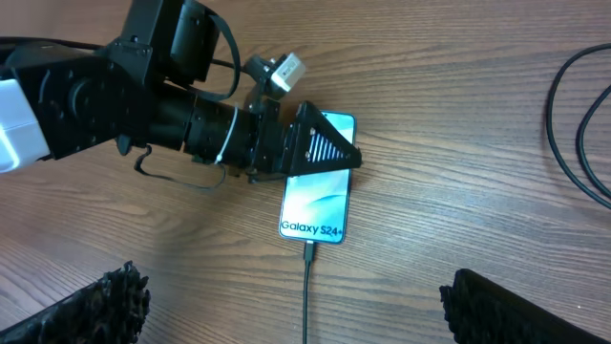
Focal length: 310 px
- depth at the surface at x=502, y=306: 2.8 inches
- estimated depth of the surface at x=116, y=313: 3.1 inches
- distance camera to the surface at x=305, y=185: 14.9 inches
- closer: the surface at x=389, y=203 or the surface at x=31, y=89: the surface at x=31, y=89
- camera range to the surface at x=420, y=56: 15.0 inches
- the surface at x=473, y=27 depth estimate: 14.4 inches
